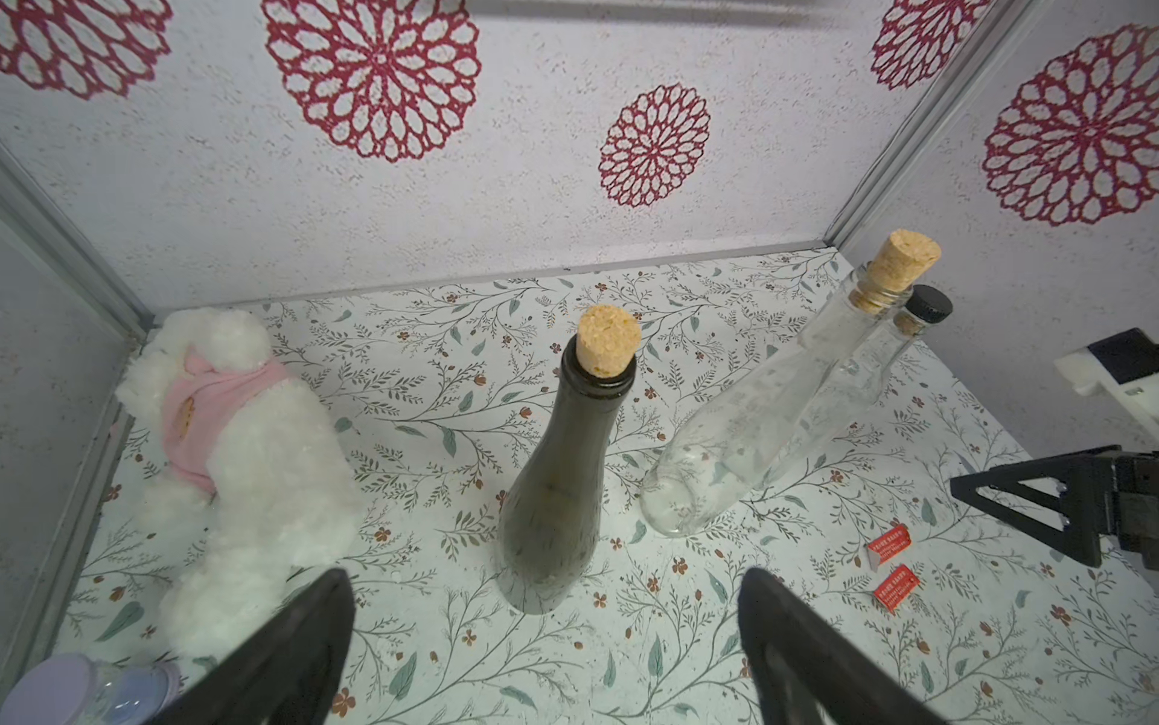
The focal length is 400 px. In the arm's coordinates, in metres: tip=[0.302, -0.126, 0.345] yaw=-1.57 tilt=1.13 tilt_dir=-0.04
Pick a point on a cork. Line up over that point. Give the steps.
Cork: at (609, 330)
Spot straight below the gripper: (513, 665)
Offset right in the picture ≈ 0.019 m
Offset up in the picture ≈ 0.074 m
Picture right, in the arm's axes = (cos(yaw), sin(yaw)) = (cos(-1.57), sin(-1.57)) = (0.001, -1.000)
Picture up, in the arm's axes = (-sin(yaw), cos(yaw)) = (1.000, 0.001)
Move = offset right · picture right + offset up · picture up = 0.019 · (0.001, -1.000) + 0.074 · (1.000, 0.001) = (0.074, -0.019) m
Goal = tip + move = (0.302, -0.126) + (0.074, -0.019) = (0.376, -0.145) m
Length of the move = √(0.074² + (-0.019)²) = 0.076 m
Lined up before moving (within 0.02 m)? 0.076 ≥ 0.02, so no
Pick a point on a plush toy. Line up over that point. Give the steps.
Plush toy: at (243, 426)
Spot straight below the gripper: (513, 665)
Offset right in the picture ≈ -0.247 m
Offset up in the picture ≈ 0.154 m
Picture right, in the arm's axes = (cos(yaw), sin(yaw)) = (cos(-1.57), sin(-1.57)) = (0.001, -1.000)
Picture up, in the arm's axes = (-sin(yaw), cos(yaw)) = (1.000, 0.001)
Move = offset right · picture right + offset up · picture up = -0.247 · (0.001, -1.000) + 0.154 · (1.000, 0.001) = (0.154, 0.247) m
Goal = tip + move = (0.302, -0.126) + (0.154, 0.247) = (0.456, 0.121) m
Length of the move = √(0.154² + 0.247²) = 0.291 m
Lined up before moving (within 0.02 m)? 0.291 ≥ 0.02, so no
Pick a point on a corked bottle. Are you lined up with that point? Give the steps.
Corked bottle: at (718, 457)
Spot straight below the gripper: (513, 665)
Offset right in the picture ≈ 0.152 m
Offset up in the picture ≈ 0.123 m
Picture right, in the arm's axes = (cos(yaw), sin(yaw)) = (cos(-1.57), sin(-1.57)) = (0.001, -1.000)
Picture up, in the arm's axes = (-sin(yaw), cos(yaw)) = (1.000, 0.001)
Move = offset right · picture right + offset up · picture up = 0.152 · (0.001, -1.000) + 0.123 · (1.000, 0.001) = (0.123, -0.152) m
Goal = tip + move = (0.302, -0.126) + (0.123, -0.152) = (0.425, -0.278) m
Length of the move = √(0.123² + (-0.152)²) = 0.196 m
Lined up (within 0.02 m)? 0.196 ≥ 0.02, so no
